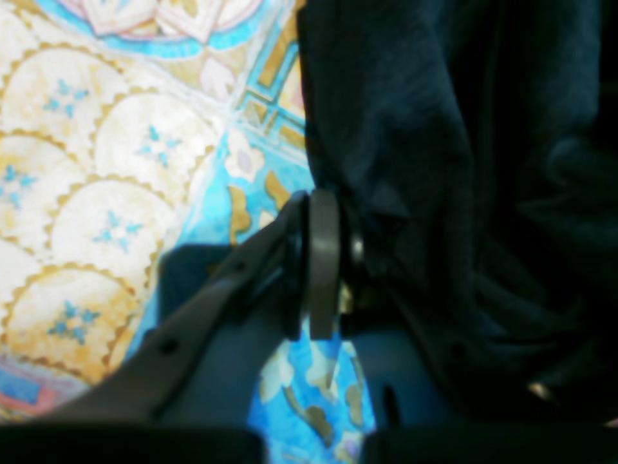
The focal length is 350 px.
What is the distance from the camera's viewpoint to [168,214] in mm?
138

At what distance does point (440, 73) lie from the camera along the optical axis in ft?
0.394

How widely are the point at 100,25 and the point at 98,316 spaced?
0.109 m

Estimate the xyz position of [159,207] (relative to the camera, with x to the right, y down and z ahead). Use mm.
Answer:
(-57, -10, 138)

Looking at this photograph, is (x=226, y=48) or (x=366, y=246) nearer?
(x=366, y=246)

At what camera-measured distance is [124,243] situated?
0.135 metres

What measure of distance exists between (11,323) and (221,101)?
0.113m

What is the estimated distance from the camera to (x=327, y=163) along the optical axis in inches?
5.77

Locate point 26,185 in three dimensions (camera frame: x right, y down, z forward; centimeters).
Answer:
(-10.2, -1.7, 12.9)

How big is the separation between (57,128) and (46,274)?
0.175 feet

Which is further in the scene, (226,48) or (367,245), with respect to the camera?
(226,48)

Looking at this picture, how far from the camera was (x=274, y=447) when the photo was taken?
14.5cm

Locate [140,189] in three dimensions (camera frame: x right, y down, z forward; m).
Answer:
(-0.064, -0.016, 0.136)

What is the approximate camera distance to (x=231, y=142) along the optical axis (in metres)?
0.143

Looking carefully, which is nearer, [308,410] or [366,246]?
[366,246]

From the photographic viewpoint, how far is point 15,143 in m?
0.128

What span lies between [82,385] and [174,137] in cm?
10.0

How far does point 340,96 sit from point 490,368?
0.104 m

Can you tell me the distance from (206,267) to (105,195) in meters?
0.046

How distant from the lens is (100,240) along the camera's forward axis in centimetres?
13.4

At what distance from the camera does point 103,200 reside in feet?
0.439
